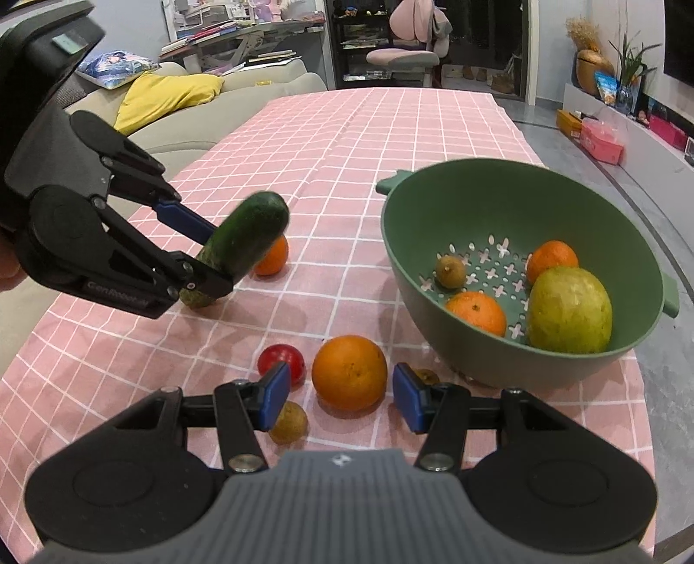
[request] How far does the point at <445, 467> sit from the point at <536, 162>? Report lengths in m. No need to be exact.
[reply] 0.50 m
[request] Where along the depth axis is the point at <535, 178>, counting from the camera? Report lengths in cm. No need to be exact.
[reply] 23 cm
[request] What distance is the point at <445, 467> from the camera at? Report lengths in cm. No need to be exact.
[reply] 6 cm
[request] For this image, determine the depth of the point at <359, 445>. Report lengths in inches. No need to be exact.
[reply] 7 in
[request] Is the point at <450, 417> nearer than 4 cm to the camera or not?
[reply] no
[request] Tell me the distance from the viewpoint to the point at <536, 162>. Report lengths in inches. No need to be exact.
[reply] 16 in
